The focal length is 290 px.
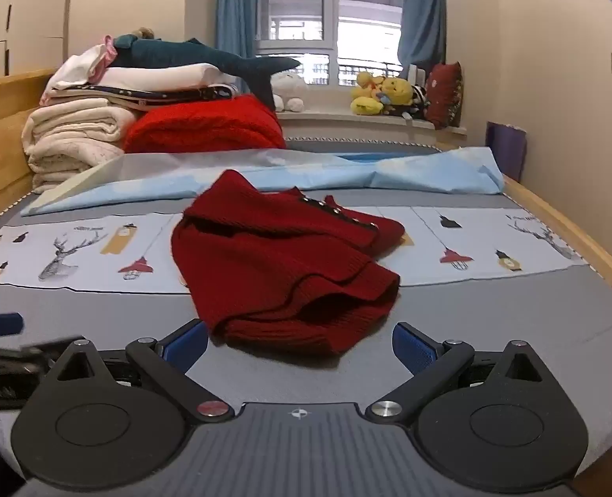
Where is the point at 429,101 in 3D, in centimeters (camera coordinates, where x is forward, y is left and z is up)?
(134.8, -66.4, 79.3)

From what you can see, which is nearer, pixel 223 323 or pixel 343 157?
pixel 223 323

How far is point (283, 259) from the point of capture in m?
0.40

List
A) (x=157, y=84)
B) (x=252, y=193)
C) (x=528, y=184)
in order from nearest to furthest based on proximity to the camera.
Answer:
1. (x=252, y=193)
2. (x=157, y=84)
3. (x=528, y=184)

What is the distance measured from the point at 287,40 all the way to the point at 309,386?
2.27 metres

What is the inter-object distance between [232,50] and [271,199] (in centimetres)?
159.2

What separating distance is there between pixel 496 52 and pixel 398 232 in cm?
141.6

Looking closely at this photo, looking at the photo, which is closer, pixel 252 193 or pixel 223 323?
pixel 223 323

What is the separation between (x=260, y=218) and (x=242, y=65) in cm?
75.8

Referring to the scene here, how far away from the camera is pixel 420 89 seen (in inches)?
53.77

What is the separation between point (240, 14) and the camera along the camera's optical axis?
57.37 inches

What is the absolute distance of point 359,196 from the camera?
767mm

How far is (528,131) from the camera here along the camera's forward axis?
40.79 inches

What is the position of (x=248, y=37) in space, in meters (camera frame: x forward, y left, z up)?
(1.584, 0.377, 1.420)

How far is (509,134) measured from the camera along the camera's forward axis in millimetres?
1058

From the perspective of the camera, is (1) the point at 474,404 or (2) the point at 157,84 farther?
(2) the point at 157,84

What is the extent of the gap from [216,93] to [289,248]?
2.434 ft

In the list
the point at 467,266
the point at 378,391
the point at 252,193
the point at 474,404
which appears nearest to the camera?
the point at 474,404

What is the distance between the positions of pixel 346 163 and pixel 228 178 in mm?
459

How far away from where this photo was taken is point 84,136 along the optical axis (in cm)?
81.5

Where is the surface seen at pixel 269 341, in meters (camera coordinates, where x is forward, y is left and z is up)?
(0.331, 0.043, -0.108)

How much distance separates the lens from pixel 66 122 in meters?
0.79

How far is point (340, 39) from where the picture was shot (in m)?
1.80
